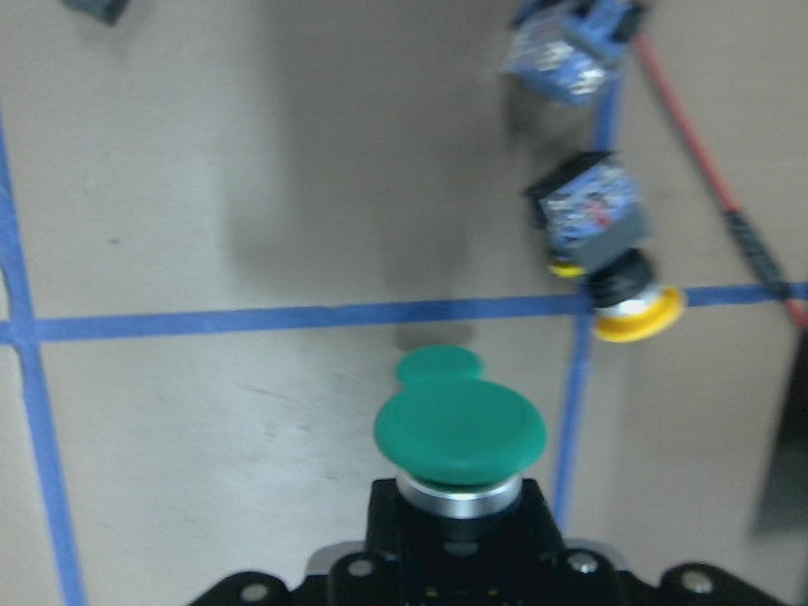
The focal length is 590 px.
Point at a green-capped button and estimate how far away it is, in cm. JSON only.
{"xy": [458, 429], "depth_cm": 12.5}
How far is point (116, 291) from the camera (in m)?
0.24
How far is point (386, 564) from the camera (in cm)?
11.4
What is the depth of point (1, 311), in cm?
23.2
